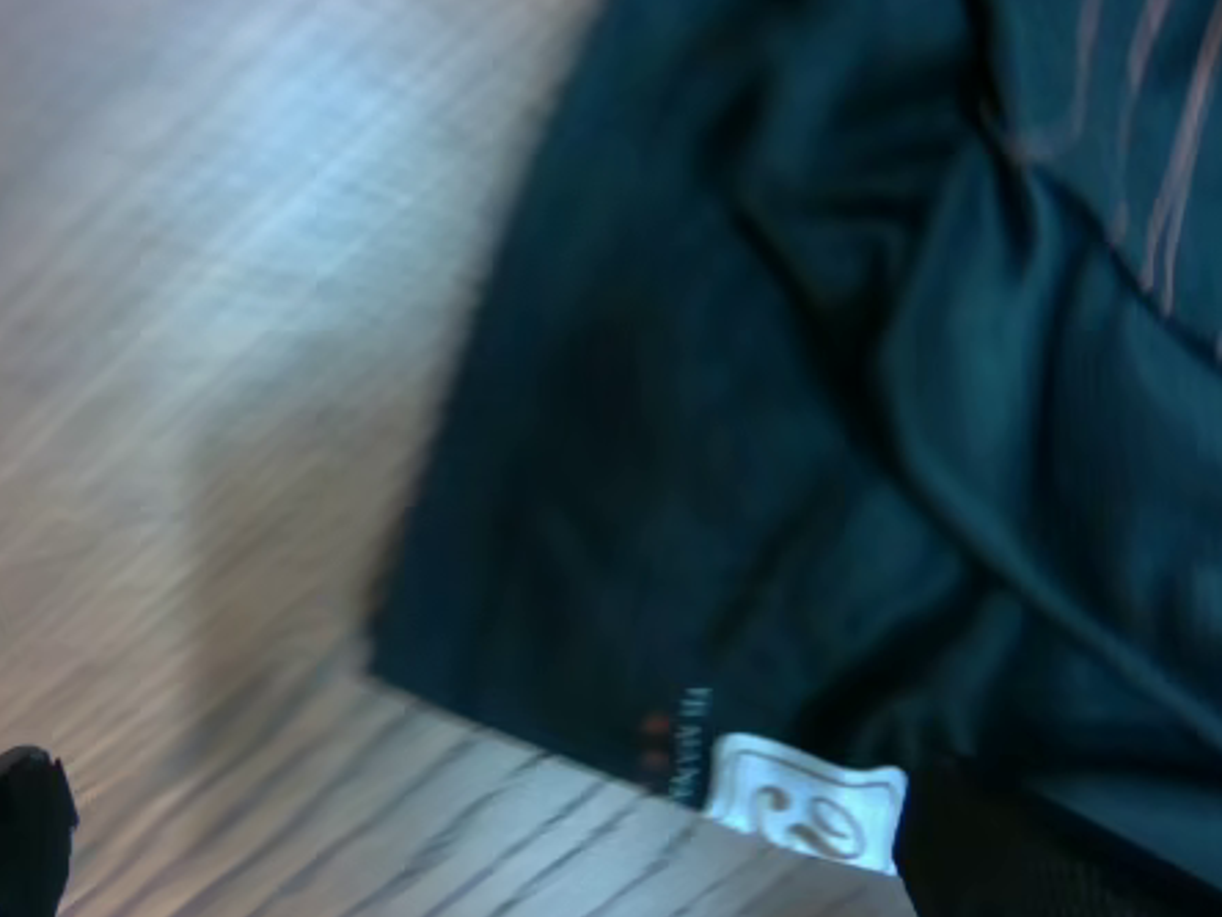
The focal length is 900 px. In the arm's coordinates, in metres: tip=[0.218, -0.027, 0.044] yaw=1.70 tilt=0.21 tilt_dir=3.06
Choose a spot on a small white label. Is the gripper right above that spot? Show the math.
Small white label: pixel (810, 794)
Where the gripper would land: (470, 601)
Gap right in the picture ≈ 0.061 m
Gap up in the picture ≈ -0.035 m
Picture right, in the arm's axes = (cos(yaw), sin(yaw)) = (cos(1.70), sin(1.70)) = (-0.129, 0.992)
Picture up, in the arm's axes = (-sin(yaw), cos(yaw)) = (-0.992, -0.129)
Move = gap right × picture right + gap up × picture up = 0.061 × (-0.129, 0.992) + (-0.035) × (-0.992, -0.129) = (0.027, 0.065) m
Target = tip + move = (0.218, -0.027) + (0.027, 0.065) = (0.245, 0.038) m
Distance to move = √(0.027² + 0.065²) = 0.070 m
Lined up (within 0.02 m)? 0.070 ≥ 0.02, so no
